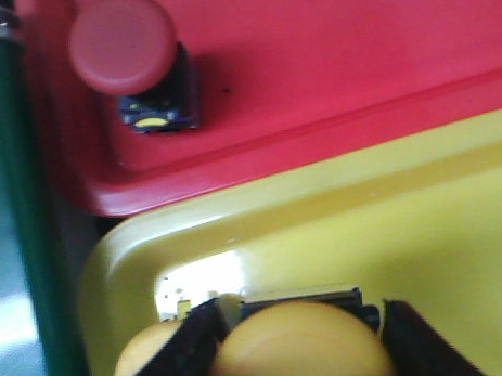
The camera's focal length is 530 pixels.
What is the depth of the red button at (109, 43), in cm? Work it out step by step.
Physical span ~ 3.9 cm
Edge pixels: (69, 43), (176, 43)
Span in the image = 176 - 69 = 107 px
Distance = focal length * physical span / span in the image = 530 * 3.9 / 107 = 19.3 cm
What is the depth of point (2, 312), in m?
0.20
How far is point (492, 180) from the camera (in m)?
0.27
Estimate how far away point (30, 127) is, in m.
0.21
